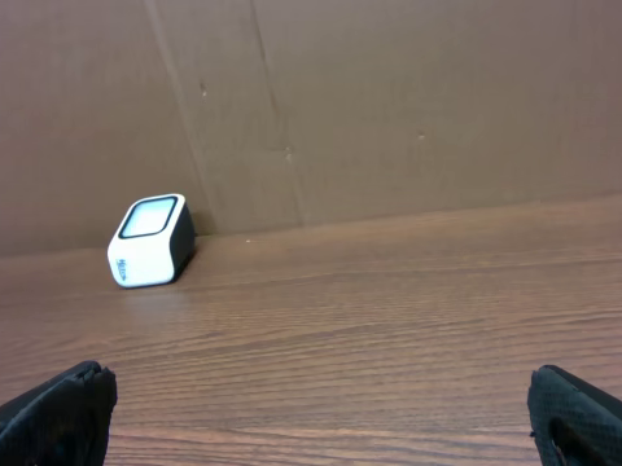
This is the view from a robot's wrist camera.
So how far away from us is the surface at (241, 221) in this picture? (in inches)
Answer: About 27.2 in
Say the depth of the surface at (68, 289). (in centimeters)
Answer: About 62.9 cm
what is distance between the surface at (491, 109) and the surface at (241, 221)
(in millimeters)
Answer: About 408 mm
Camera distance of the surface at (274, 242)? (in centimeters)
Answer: About 63.0 cm
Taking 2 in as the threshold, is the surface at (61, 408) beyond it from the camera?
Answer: Yes
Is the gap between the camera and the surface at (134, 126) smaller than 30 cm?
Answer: No
